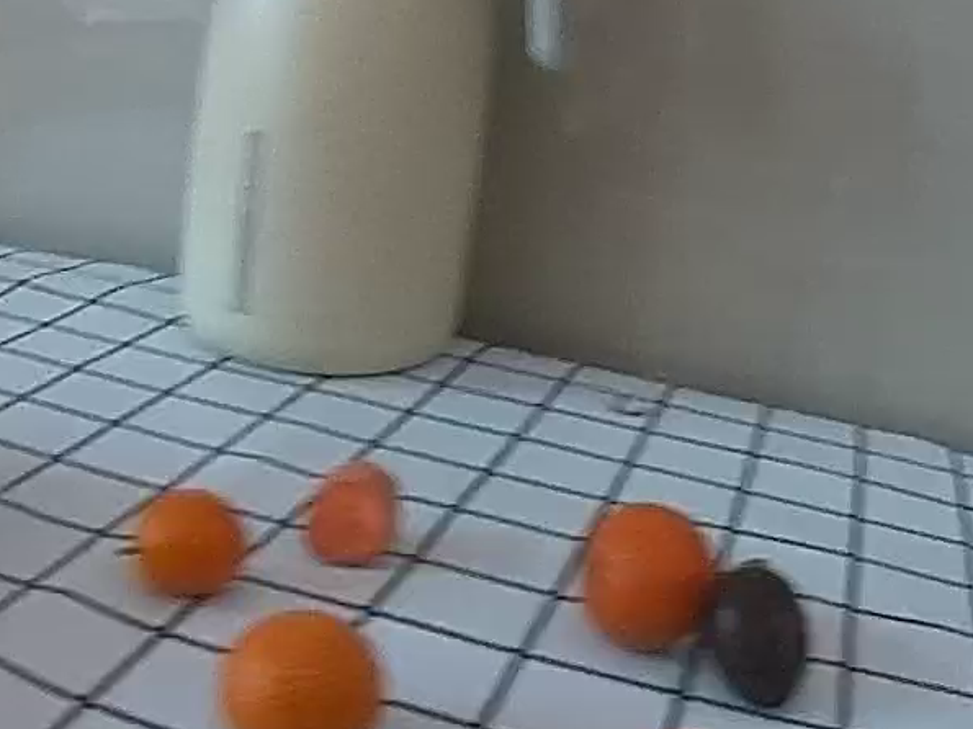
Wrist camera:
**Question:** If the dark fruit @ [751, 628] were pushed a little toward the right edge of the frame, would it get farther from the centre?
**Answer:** Yes

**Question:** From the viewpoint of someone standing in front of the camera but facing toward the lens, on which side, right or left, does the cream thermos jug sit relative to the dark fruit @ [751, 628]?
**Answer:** Right

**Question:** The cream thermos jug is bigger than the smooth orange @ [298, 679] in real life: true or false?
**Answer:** True

